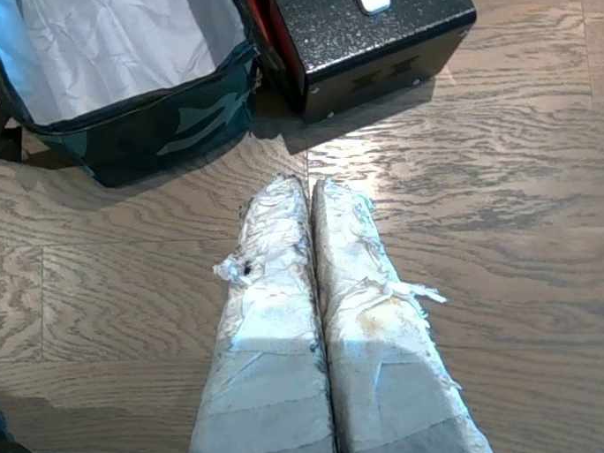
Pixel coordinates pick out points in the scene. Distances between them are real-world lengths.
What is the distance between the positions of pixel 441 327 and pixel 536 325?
9.6 cm

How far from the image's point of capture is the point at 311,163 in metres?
0.618

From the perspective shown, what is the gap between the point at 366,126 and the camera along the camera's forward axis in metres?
0.624

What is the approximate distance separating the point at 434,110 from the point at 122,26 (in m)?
0.359

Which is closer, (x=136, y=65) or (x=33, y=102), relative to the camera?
(x=33, y=102)

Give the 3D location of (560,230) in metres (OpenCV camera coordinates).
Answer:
(0.267, 0.005, 0.613)

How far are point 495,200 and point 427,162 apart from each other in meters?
0.081

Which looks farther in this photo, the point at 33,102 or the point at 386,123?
the point at 386,123

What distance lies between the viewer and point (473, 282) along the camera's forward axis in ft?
1.982

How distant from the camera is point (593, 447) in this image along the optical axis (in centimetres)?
58.7

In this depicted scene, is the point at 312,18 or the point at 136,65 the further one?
the point at 136,65

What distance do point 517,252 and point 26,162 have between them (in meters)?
0.537

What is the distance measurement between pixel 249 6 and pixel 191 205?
21.4cm

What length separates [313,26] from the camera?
49.3 centimetres

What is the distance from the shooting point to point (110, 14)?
2.068ft

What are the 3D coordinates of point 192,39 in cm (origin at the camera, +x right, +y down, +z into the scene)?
(-12.3, -21.0, 63.1)

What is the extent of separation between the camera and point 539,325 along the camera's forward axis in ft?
1.969

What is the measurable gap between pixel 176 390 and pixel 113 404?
68 millimetres

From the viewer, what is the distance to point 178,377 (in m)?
0.585

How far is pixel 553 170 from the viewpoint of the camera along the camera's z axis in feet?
2.038

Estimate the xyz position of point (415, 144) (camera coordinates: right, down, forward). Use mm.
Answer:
(120, -88, 622)
